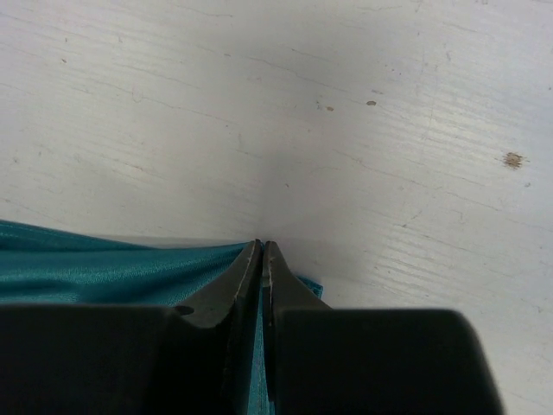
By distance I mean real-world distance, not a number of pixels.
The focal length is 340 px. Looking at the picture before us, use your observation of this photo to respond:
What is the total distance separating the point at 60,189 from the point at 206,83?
0.089 metres

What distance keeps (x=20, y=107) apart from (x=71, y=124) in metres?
0.025

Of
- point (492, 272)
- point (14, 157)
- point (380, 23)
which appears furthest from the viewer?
point (14, 157)

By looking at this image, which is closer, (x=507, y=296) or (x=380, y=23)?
(x=380, y=23)

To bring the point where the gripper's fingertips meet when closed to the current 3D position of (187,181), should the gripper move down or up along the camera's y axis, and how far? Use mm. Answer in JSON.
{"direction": "up", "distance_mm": 30}

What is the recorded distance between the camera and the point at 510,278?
5.34 inches

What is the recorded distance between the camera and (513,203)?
126mm

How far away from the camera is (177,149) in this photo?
14.3cm

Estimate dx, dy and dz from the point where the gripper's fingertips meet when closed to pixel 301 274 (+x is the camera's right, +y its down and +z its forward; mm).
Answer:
(18, 11, 2)

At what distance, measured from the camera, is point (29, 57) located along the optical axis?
141 mm

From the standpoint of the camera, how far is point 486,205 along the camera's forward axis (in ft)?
0.421

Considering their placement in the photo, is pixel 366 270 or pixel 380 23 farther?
pixel 366 270

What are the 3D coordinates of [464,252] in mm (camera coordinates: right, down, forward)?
(76, 16, 136)

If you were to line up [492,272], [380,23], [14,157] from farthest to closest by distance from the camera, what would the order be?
[14,157], [492,272], [380,23]

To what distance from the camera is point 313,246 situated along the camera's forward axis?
0.480 feet

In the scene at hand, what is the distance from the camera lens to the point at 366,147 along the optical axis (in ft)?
0.424

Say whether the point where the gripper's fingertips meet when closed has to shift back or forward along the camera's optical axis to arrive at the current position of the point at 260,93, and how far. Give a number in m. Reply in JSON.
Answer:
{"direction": "back", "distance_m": 0.020}

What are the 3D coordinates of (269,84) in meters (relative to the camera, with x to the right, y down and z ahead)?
(-0.003, -0.049, 0.128)

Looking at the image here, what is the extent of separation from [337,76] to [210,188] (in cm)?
6.8

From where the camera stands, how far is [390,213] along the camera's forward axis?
13.6 centimetres

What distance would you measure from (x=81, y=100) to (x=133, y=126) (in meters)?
0.025

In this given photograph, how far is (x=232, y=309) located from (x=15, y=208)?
0.154 meters

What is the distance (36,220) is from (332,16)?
165 mm

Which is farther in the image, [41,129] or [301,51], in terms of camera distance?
[41,129]

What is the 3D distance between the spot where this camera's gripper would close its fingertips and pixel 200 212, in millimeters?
32

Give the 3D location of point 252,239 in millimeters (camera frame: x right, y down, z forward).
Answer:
(-11, 12, 150)

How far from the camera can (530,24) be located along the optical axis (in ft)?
0.354
